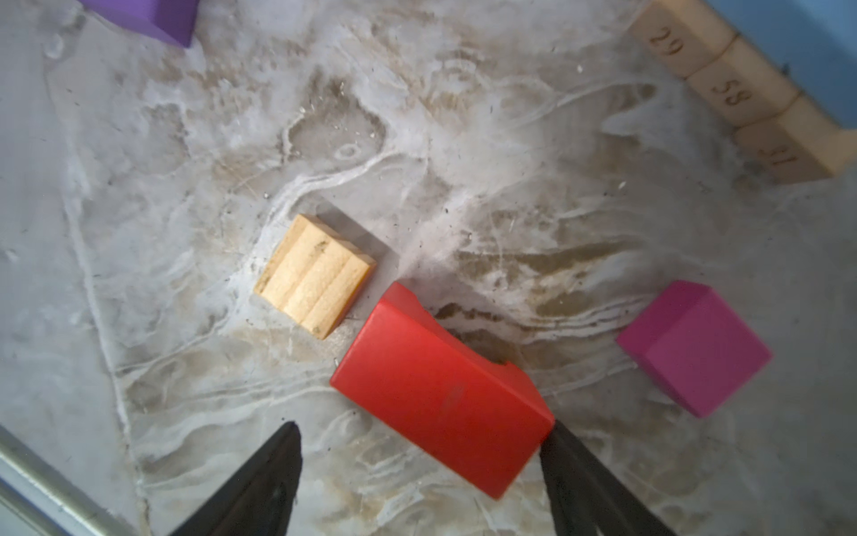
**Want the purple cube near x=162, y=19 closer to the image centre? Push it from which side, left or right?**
left

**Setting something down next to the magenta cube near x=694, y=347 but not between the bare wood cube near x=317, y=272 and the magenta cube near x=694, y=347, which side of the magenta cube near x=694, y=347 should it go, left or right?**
right

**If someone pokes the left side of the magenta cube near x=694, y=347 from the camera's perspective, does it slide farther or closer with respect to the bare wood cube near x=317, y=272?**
farther

